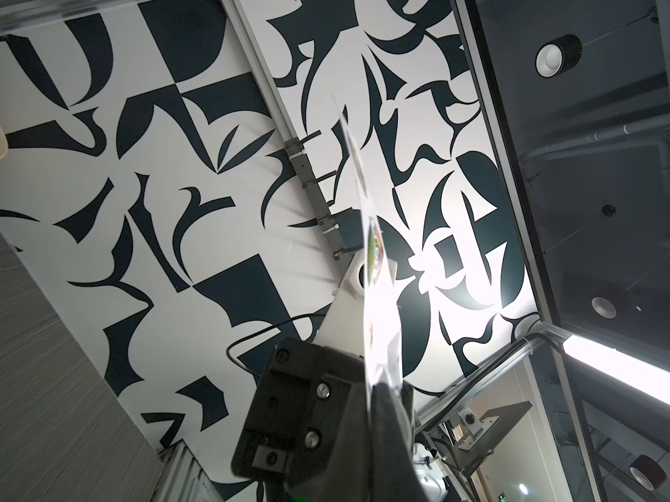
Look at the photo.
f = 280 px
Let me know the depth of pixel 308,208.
61.7 cm or so.
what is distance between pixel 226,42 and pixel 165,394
roughly 65.5 cm
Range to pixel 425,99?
Pixel 425,99 sits about 62.7 cm away.
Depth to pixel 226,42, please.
Close to 54.8 cm.
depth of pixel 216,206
It's about 58.2 cm away.
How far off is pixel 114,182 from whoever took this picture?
About 54.4 cm.
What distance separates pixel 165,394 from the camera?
Its depth is about 60.8 cm.
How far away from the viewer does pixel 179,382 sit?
61.0 cm from the camera.
